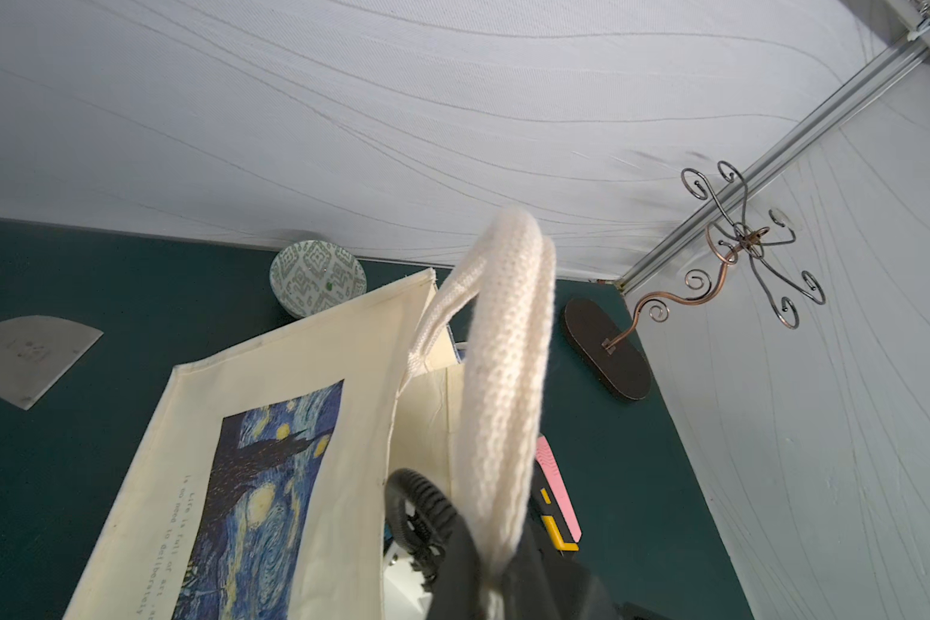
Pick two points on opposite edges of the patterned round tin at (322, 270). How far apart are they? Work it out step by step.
Physical size ≈ 11.4 cm
Edge pixels: (273, 291), (355, 257)
Size in pixels = √((355 - 273)² + (291 - 257)²) = 89 px
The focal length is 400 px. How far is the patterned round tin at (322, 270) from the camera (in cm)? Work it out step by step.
Depth = focal length × physical size / size in pixels = 400 × 11.4 / 89 = 51.2 cm
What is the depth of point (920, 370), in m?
0.539
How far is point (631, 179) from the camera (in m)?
0.664
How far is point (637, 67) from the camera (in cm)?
49.0
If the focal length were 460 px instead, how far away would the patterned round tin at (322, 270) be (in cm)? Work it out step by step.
Depth = focal length × physical size / size in pixels = 460 × 11.4 / 89 = 58.9 cm
